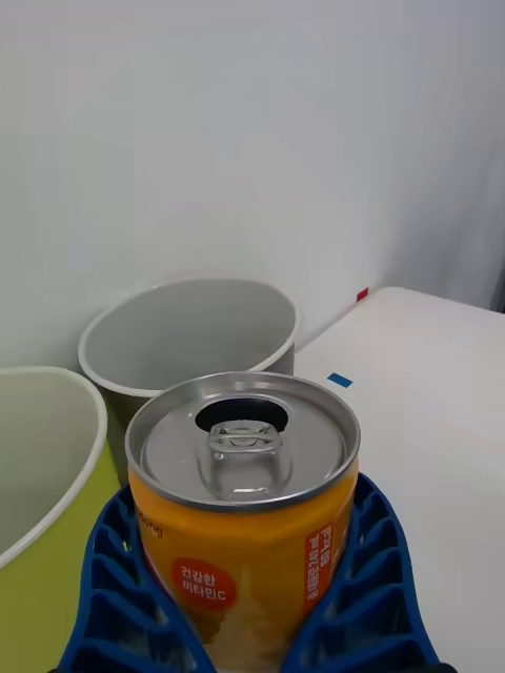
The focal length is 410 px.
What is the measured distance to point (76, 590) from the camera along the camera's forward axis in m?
0.27

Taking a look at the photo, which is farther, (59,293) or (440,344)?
(440,344)

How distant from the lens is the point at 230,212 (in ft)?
1.69

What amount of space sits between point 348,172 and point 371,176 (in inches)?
2.89

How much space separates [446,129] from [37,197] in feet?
2.71

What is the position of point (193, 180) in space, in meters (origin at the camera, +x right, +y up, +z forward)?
(-0.065, 0.177, 0.461)

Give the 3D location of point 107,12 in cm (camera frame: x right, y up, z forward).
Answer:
(-12.2, 27.9, 35.0)

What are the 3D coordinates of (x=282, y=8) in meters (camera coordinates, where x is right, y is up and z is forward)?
(0.036, 0.380, 0.471)

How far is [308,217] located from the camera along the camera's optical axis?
0.63 meters

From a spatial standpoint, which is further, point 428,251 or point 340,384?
point 428,251

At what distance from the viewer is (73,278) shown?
0.40 metres

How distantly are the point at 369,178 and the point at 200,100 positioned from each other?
0.37 meters

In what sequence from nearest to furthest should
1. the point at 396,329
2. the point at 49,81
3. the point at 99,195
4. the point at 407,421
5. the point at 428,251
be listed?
the point at 49,81, the point at 99,195, the point at 407,421, the point at 396,329, the point at 428,251

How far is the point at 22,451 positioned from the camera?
0.38 metres

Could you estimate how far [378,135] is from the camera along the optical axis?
68.1cm

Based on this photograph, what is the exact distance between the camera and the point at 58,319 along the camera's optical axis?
0.40 metres

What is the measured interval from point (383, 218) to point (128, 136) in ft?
1.76

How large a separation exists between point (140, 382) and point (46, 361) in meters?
0.10

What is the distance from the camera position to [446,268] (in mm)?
1099

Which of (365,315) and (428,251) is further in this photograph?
(428,251)

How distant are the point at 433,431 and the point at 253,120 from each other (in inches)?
17.85

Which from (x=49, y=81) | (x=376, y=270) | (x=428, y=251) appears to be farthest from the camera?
(x=428, y=251)

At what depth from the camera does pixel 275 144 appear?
529 mm
